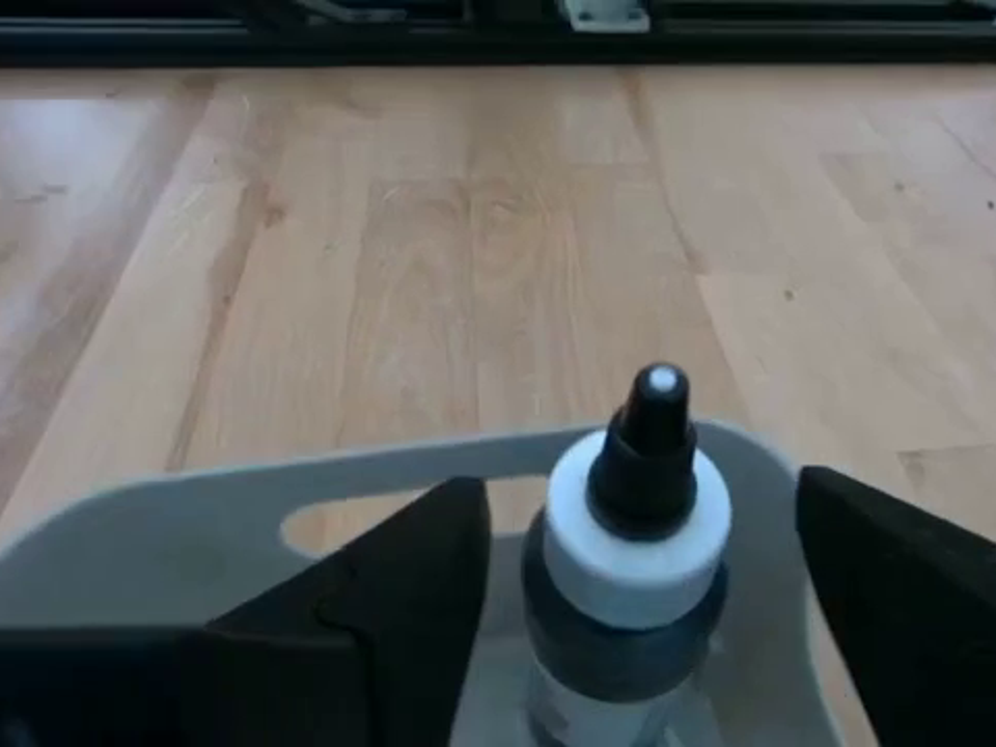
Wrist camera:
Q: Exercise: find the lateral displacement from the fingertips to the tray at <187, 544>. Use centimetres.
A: 8.4 centimetres to the left.
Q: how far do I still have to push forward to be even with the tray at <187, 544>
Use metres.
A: 0.009 metres.
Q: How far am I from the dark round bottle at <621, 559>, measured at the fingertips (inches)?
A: 0.7 inches.
